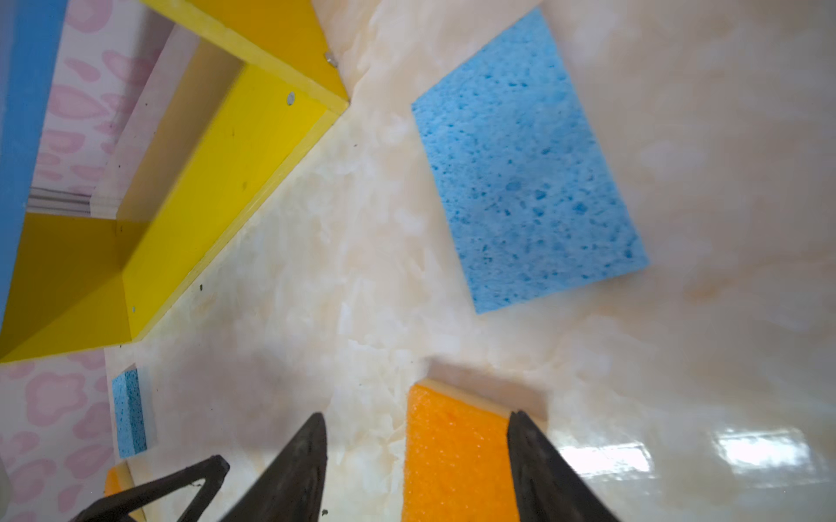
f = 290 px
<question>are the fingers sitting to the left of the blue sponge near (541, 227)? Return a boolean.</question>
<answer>true</answer>
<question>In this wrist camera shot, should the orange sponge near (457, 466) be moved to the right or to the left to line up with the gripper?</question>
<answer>left</answer>
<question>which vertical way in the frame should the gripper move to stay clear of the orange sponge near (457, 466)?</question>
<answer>up</answer>
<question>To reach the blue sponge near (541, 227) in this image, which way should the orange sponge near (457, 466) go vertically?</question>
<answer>up</answer>
